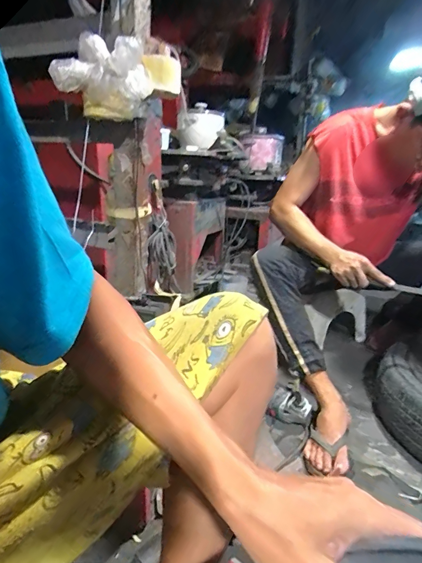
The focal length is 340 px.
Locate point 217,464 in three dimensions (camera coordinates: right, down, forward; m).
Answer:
(0.005, 0.131, 0.243)

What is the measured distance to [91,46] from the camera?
0.561 metres

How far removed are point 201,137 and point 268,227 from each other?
0.683 m

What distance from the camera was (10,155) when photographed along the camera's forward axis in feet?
0.681

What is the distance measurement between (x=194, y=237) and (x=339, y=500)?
1294 millimetres

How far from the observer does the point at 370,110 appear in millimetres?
938

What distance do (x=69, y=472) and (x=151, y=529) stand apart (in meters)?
0.459

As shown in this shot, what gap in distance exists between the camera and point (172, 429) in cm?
26.1

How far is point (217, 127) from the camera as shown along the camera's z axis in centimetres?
142.5

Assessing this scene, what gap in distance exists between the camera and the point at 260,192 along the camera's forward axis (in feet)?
6.348

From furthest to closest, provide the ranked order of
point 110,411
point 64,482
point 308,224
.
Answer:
point 308,224
point 110,411
point 64,482

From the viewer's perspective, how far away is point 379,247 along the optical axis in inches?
45.73

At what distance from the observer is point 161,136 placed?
1284 mm

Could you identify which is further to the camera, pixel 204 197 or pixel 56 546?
pixel 204 197

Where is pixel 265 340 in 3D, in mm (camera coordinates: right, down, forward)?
(60, 65, 376)

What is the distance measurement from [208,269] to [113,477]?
5.063 feet

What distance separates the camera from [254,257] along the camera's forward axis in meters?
0.951

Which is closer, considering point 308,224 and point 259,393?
point 259,393

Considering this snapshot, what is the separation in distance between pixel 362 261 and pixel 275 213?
0.321m

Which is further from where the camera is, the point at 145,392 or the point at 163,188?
the point at 163,188

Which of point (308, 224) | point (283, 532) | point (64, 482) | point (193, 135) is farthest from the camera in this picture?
point (193, 135)

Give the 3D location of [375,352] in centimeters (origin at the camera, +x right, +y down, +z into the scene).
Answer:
(60.3, 25.8, 124.4)

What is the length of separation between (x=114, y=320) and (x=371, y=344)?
46.98 inches
